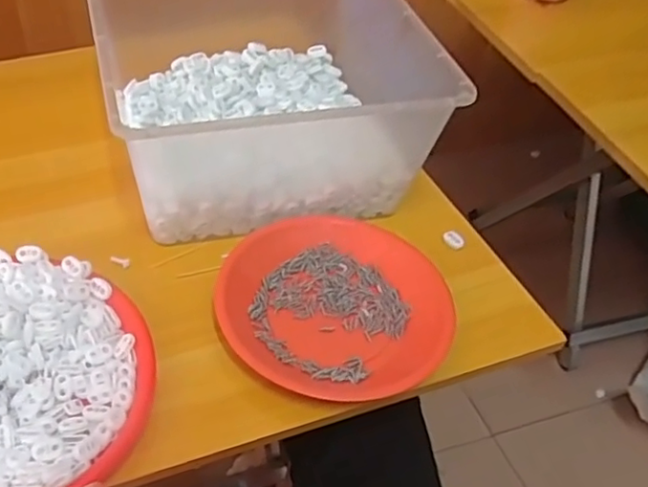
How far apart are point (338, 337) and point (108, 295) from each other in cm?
19.6

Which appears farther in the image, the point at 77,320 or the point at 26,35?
the point at 26,35

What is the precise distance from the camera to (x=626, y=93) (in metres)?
1.105

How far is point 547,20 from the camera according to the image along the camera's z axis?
3.641 feet

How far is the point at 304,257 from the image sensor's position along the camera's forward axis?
576 millimetres

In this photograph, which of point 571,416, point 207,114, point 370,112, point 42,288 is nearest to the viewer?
point 42,288

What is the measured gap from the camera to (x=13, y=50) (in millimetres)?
904

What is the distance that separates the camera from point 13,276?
0.469 meters

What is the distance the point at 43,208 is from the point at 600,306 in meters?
1.055

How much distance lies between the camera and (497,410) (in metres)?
1.063

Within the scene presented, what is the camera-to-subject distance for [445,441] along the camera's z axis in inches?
40.53

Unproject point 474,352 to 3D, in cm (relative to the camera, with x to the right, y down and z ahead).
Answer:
(13.9, 10.5, 60.3)

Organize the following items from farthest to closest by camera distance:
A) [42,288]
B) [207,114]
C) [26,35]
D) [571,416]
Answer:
[571,416], [26,35], [207,114], [42,288]

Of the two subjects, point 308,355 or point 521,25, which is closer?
point 308,355

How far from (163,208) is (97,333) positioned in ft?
0.428

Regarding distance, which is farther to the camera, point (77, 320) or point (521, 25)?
point (521, 25)

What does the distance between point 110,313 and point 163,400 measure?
0.276 feet

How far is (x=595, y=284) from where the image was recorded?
1260 mm

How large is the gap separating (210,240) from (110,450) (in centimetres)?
23.3

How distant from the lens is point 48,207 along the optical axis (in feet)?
1.947

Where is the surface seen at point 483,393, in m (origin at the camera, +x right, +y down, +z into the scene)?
(0.263, 0.256, 1.073)

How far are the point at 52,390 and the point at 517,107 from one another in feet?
3.007

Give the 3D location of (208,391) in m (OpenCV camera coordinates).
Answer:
(-0.095, 0.122, 0.491)
